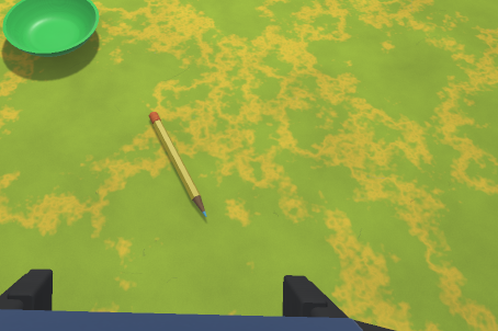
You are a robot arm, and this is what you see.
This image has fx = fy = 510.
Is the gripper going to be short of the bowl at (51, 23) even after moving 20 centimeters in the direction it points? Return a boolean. True
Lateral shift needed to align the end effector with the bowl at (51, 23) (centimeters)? Best guess: 12.3 centimeters left.
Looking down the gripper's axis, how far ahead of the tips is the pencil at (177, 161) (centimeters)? 26.5 centimeters ahead.
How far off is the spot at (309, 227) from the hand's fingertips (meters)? The fingertips are 0.260 meters from the spot at (309, 227).
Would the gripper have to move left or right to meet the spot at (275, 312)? From what I can see, right.
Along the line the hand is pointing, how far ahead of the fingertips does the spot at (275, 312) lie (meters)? It's 0.197 meters.
